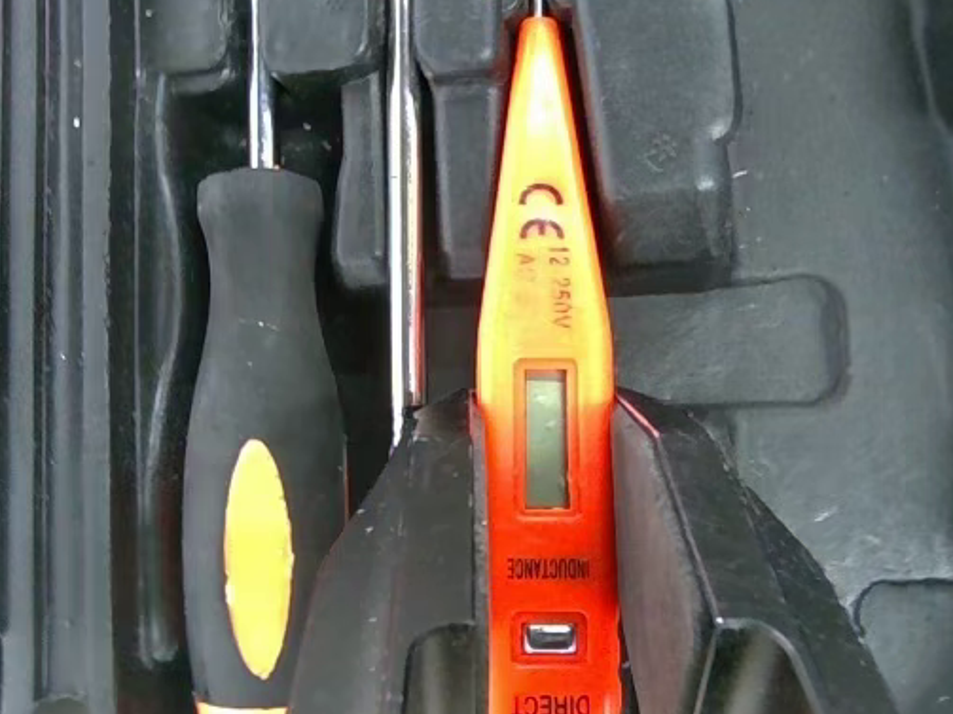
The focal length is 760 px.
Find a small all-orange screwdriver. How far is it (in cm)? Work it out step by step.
Position in the image: (529, 165)
Edges: (478, 412), (611, 410)
Apparent size = sqrt((611 - 478)^2 + (412 - 410)^2) = 133 px
Actual size ≈ 1.6 cm
Depth = focal length * actual size / apparent size = 760 * 1.6 / 133 = 9.1 cm
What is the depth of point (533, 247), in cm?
9.4
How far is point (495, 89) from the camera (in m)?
0.107
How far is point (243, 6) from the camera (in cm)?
11.7
